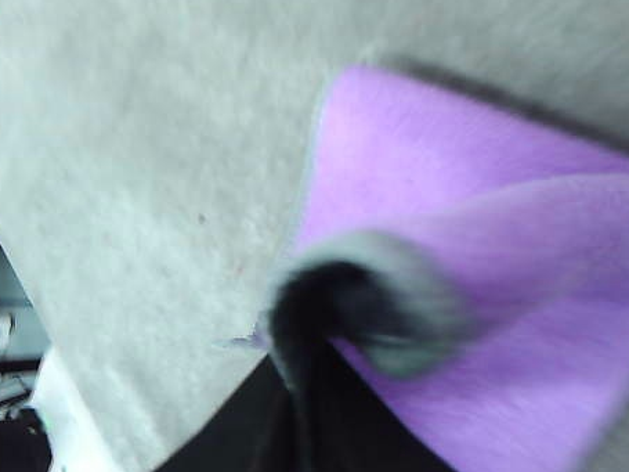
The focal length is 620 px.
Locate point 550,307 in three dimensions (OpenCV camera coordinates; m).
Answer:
(0.060, 0.018, 0.162)

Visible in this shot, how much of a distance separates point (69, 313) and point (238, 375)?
0.621 feet

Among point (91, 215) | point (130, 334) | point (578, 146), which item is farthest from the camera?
point (91, 215)

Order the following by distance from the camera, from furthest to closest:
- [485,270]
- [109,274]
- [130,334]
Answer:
[109,274] → [130,334] → [485,270]

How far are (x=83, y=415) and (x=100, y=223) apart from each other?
119mm

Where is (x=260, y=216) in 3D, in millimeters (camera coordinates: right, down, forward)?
(-24, -9, 281)

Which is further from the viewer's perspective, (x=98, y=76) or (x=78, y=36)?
(x=78, y=36)

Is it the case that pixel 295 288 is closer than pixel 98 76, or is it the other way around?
pixel 295 288

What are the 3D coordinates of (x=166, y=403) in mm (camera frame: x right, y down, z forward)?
(-76, 86, 323)

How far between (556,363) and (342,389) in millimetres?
86

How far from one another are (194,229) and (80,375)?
0.149 m

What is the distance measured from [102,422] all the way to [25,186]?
229 mm

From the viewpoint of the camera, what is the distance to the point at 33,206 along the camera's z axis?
19.15 inches

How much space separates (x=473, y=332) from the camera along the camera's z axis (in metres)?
0.150

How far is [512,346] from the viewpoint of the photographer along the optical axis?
17.0 centimetres

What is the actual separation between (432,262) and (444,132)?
0.063 meters

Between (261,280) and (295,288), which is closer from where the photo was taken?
(295,288)

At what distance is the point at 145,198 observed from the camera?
35.9 centimetres

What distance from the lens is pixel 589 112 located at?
6.98 inches

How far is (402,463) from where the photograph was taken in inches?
3.18

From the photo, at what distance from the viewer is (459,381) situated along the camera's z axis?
18.0 centimetres

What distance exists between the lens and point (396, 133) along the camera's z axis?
19.9 cm

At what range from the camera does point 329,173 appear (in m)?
0.226
